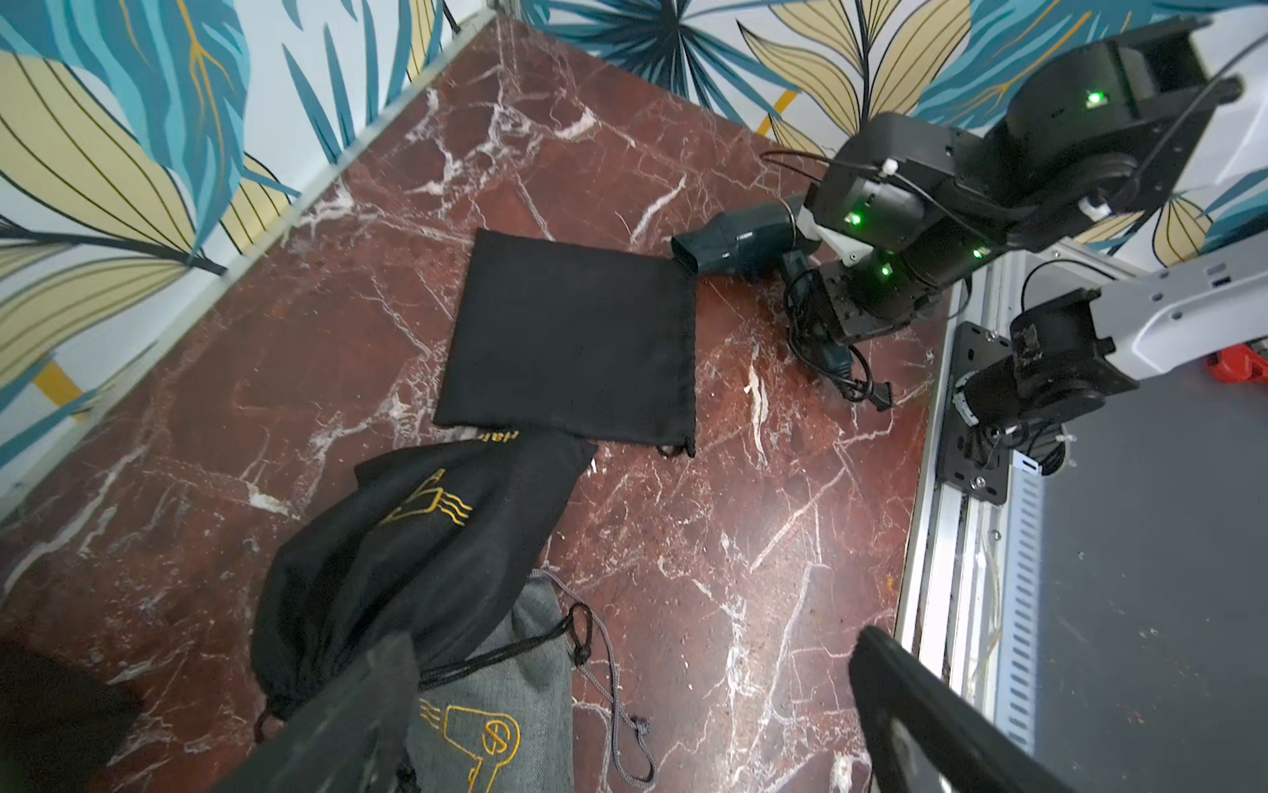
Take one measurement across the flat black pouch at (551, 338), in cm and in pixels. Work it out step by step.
Physical size ~ 24.9 cm
Edges: (454, 327), (694, 355)
Size in the image = sqrt((694 - 454)**2 + (355 - 327)**2) = 242 px
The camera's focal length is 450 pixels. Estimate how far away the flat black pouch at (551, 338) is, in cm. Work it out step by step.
Depth = focal length * physical size / size in the image = 450 * 24.9 / 242 = 46.3 cm
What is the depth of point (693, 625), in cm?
38.6
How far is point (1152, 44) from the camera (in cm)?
23.1
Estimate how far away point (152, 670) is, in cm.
32.5
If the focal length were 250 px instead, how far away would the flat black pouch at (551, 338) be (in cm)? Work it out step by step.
Depth = focal length * physical size / size in the image = 250 * 24.9 / 242 = 25.7 cm
